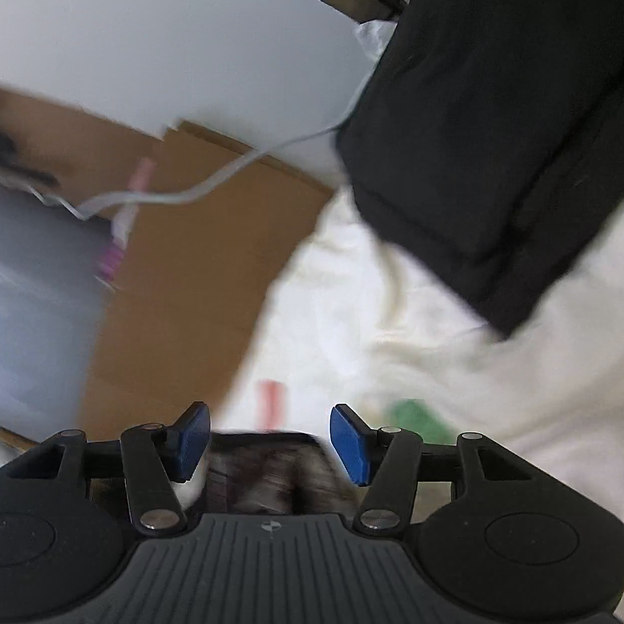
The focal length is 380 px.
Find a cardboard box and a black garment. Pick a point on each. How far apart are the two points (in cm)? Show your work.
Cardboard box: at (199, 266), depth: about 46.7 cm
Black garment: at (509, 114), depth: about 14.7 cm
Difference in the image plane: about 22.1 cm
Depth difference = 46.7 - 14.7 = 32.0 cm
Total distance = sqrt(difference in the image plane^2 + depth difference^2) = sqrt(22.1^2 + 32.0^2) = 38.9 cm
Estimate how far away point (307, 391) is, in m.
0.329
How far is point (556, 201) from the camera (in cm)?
12.7
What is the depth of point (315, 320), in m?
0.348
